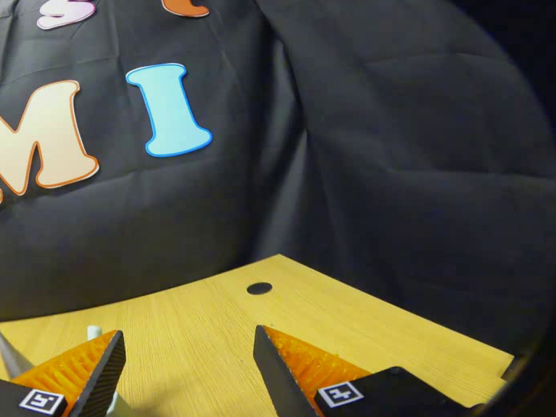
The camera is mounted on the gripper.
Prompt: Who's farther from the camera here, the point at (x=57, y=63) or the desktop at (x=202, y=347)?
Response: point at (x=57, y=63)

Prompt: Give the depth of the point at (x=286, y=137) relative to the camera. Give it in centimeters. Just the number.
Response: 74.1

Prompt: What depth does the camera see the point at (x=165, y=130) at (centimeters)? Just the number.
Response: 55.6

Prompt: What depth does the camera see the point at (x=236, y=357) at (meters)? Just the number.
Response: 0.300

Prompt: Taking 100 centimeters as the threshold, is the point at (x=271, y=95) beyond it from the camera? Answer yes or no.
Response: No.

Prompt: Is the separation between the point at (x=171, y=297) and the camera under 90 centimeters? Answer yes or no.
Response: Yes.

